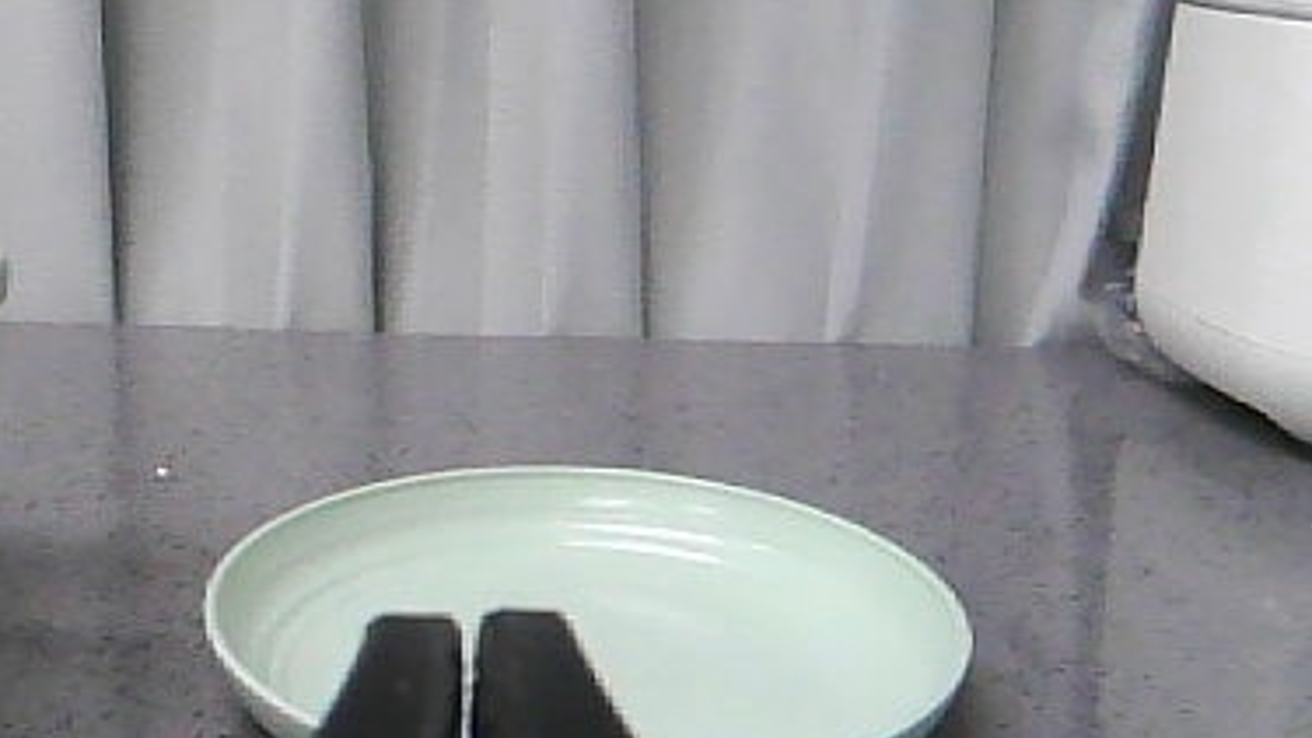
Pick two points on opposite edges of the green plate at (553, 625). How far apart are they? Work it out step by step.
Physical size: about 19.6 cm
Edges: (222, 560), (950, 704)
Size in the image = sqrt((950 - 222)^2 + (704 - 560)^2) = 742 px
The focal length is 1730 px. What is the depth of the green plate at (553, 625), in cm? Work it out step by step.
Distance from the camera = focal length * physical size / size in the image = 1730 * 19.6 / 742 = 45.7 cm
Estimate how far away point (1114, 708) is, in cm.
46.6
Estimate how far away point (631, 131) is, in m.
0.803
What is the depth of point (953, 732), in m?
0.451
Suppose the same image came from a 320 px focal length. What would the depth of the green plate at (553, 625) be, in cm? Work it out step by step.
Distance from the camera = focal length * physical size / size in the image = 320 * 19.6 / 742 = 8.5 cm
